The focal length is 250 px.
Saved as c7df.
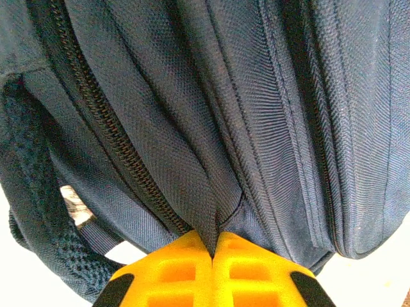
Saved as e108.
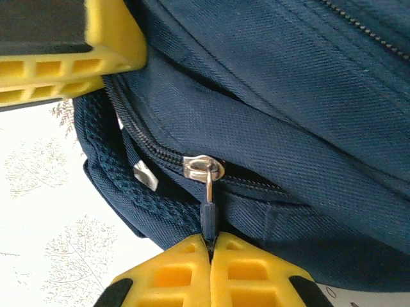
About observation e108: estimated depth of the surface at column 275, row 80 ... 76mm
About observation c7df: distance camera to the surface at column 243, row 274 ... 71mm
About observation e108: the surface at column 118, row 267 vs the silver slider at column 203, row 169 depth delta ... 59mm
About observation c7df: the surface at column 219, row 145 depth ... 75mm
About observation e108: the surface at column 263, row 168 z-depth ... 80mm
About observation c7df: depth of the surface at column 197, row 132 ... 70mm
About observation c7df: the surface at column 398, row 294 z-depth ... 514mm
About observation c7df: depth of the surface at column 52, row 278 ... 159mm
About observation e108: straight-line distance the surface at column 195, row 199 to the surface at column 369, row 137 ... 70mm
